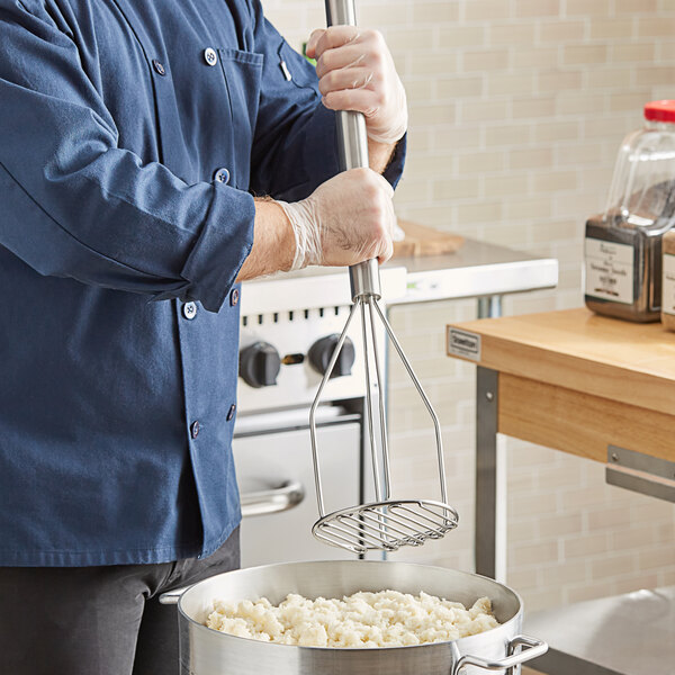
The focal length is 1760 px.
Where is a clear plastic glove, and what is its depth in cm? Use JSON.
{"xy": [343, 221], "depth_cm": 168.7}
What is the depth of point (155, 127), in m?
1.774
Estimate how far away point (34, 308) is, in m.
1.704
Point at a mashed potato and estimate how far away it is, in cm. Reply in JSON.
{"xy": [352, 620], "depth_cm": 157.3}
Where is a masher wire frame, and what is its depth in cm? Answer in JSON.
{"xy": [384, 511], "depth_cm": 175.5}
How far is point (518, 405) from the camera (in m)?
2.279
